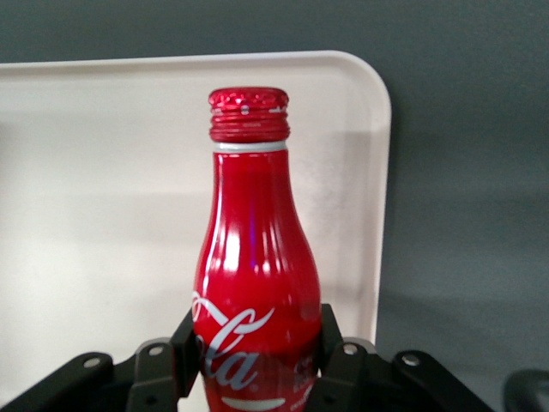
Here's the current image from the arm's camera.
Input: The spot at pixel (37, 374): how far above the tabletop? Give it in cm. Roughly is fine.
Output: Around 0 centimetres.
